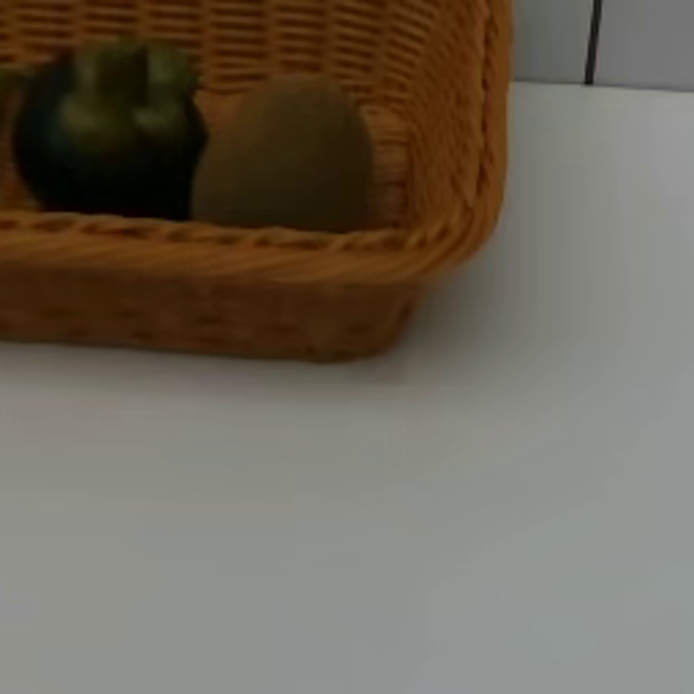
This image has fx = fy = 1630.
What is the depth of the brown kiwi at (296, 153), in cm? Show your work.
Actual size ≈ 5.9 cm
Opposite edges: (205, 153), (374, 153)
Apparent size = 374 - 205 = 169 px
Distance = focal length · actual size / apparent size = 1630 · 5.9 / 169 = 56.9 cm
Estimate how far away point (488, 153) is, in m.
0.558
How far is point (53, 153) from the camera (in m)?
0.557
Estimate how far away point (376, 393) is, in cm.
58.4
